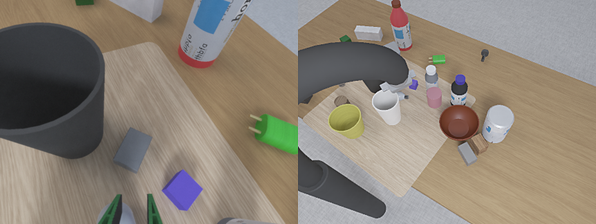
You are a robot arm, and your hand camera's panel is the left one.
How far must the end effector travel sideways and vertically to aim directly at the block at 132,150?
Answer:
left by 5 mm, then up by 33 mm
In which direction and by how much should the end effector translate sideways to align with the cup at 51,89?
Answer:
left by 82 mm
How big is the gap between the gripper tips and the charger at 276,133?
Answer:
approx. 180 mm
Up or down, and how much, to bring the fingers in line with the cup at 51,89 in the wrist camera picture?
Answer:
up by 94 mm
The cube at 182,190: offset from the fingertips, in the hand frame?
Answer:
right by 42 mm, then up by 0 mm, then forward by 20 mm
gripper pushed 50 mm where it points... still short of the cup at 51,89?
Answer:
no
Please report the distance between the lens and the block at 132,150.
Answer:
approx. 173 mm
